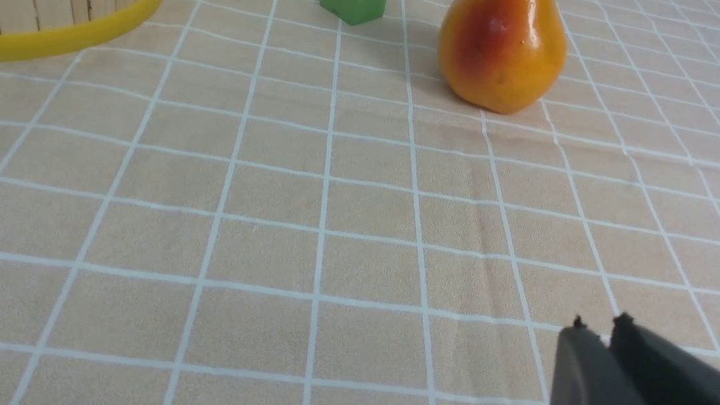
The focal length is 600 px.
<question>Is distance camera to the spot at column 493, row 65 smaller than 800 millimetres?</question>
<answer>Yes.</answer>
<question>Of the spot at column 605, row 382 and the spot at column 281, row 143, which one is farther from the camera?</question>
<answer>The spot at column 281, row 143.</answer>
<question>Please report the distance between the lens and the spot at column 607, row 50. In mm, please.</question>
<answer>483 millimetres.</answer>
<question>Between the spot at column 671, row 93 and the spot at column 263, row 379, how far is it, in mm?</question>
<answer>379 millimetres.</answer>
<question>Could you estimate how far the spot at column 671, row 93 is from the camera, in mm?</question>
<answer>452 millimetres.</answer>
